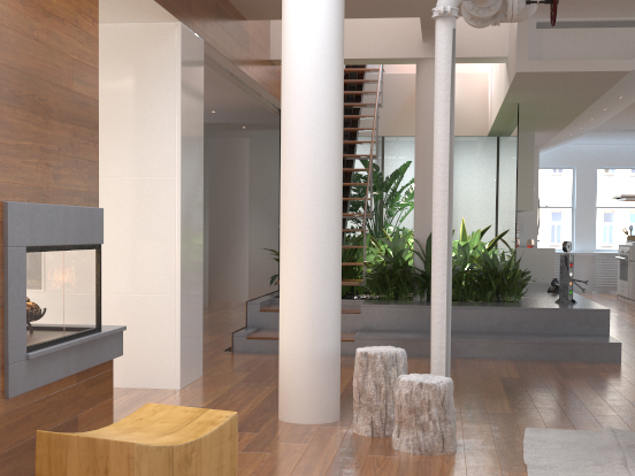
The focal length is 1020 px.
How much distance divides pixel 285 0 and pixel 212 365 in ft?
10.3

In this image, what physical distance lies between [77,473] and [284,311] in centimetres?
259

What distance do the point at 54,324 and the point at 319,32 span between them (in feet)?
6.68

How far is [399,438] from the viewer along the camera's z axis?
182 inches

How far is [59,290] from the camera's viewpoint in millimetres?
4326

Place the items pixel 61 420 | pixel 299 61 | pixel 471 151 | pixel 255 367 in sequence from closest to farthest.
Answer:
pixel 61 420, pixel 299 61, pixel 255 367, pixel 471 151

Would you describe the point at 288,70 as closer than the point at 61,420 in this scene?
No

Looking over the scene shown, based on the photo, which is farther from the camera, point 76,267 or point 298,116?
point 298,116

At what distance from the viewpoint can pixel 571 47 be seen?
323 inches

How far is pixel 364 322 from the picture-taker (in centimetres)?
879

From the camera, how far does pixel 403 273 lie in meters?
9.32

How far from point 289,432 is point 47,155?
181 centimetres

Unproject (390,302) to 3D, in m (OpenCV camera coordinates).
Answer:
(0.65, 0.58, 9.01)

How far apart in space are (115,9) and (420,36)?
3.98 m

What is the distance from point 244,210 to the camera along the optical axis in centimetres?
1412

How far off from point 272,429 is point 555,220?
536 inches

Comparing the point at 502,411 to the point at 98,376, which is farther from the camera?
the point at 502,411

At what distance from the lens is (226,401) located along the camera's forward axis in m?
5.90

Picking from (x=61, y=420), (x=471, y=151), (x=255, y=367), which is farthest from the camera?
(x=471, y=151)

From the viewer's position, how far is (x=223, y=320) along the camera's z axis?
37.0 ft

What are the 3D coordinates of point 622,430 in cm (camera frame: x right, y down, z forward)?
(154, 97, 510)

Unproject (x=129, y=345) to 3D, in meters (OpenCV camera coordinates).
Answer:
(-1.18, 0.68, 6.38)

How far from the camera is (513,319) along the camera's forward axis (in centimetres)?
863
